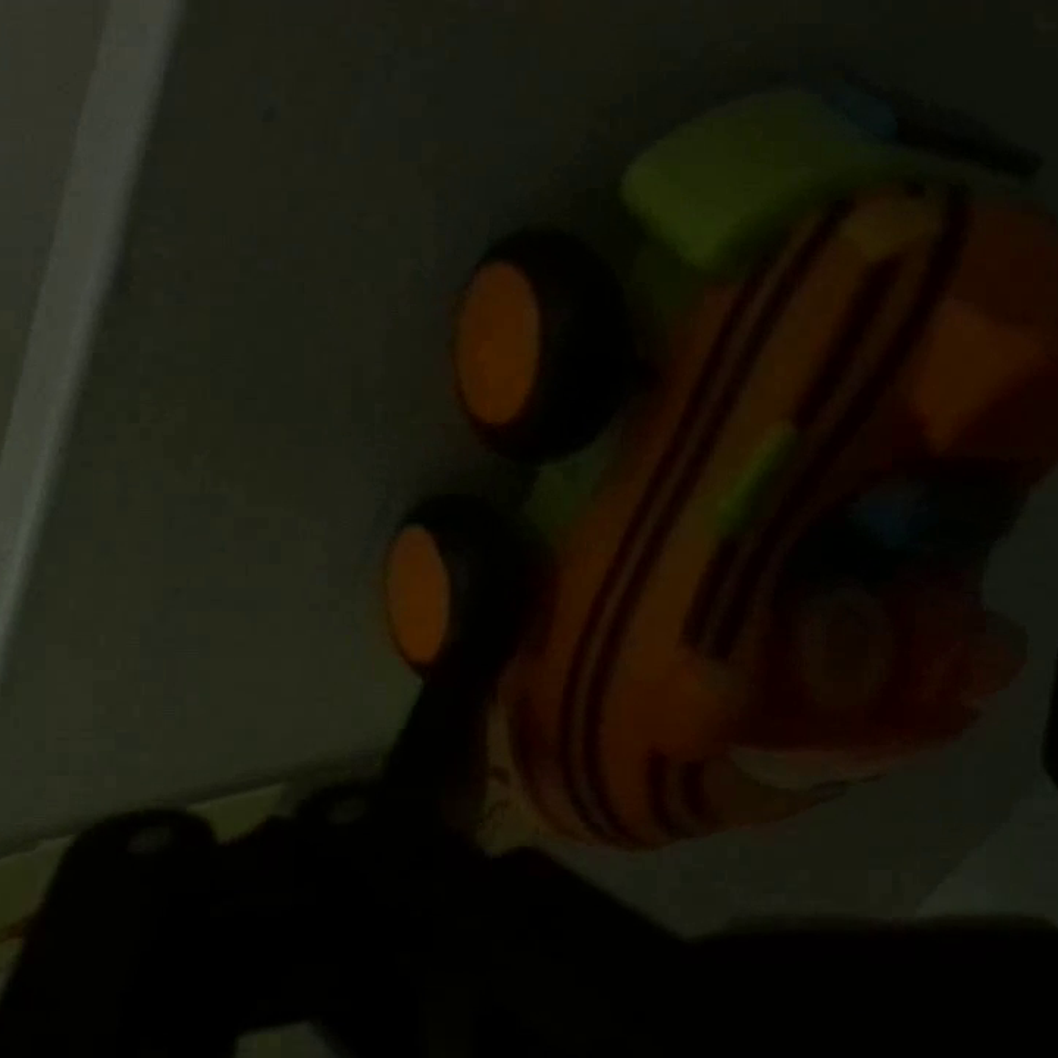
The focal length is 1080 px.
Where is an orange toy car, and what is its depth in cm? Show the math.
Position in the image: (742, 644)
Edges: (498, 744), (994, 194)
Size in pixels = √((994 - 498)² + (744 - 194)²) = 741 px
Real size ≈ 9.6 cm
Distance = focal length · real size / size in pixels = 1080 · 9.6 / 741 = 14.0 cm
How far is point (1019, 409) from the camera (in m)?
0.12
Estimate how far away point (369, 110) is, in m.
0.12
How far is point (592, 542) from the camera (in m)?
0.14
